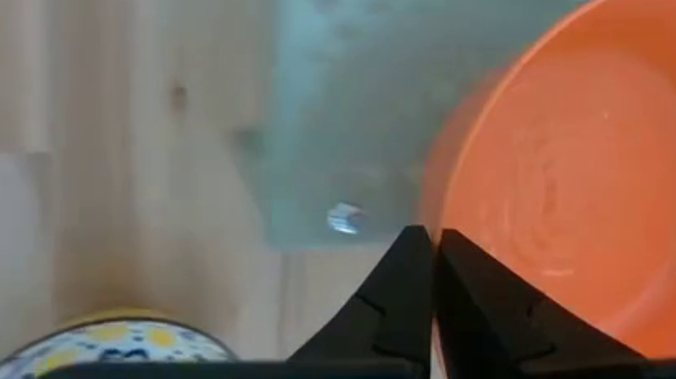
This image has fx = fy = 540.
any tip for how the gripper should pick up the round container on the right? Pinch it by the rim.
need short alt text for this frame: Gripper at rim of orange container
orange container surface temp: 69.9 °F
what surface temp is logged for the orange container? 69.9 °F
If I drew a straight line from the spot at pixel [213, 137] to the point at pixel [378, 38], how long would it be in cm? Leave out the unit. 14.6
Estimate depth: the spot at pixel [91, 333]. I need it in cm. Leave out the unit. 24.1
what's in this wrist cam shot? A black gripper at the rim of an orange round container, with a translucent greenish sheet or board and part of a patterned dish on a pale wood surface.
